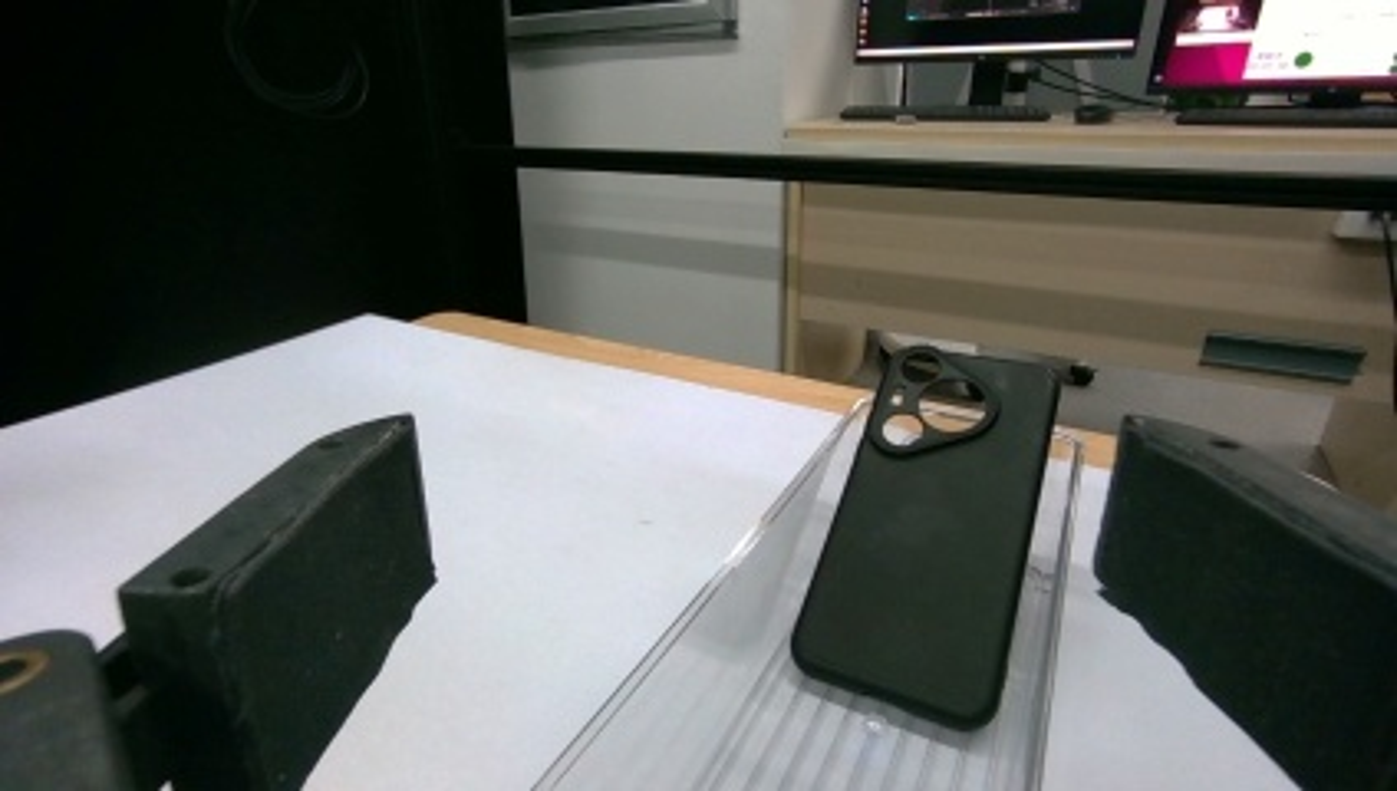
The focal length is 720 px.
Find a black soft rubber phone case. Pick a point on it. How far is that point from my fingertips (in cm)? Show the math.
Where the fingertips would meet: at (752, 437), depth ≈ 11.2 cm
Black soft rubber phone case: at (904, 624), depth ≈ 27.0 cm
Forward = object depth - fingertip depth = 27.0 - 11.2 = 15.8 cm
Right of the fingertips ≈ 7.0 cm
Down from the fingertips ≈ 8.0 cm
Distance = sqrt(forward^2 + right^2 + down^2) = sqrt(15.8^2 + 7.0^2 + 8.0^2) = 19.0 cm
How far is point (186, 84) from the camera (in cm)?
128.6
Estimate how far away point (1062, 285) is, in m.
1.36
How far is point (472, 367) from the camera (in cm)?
59.8
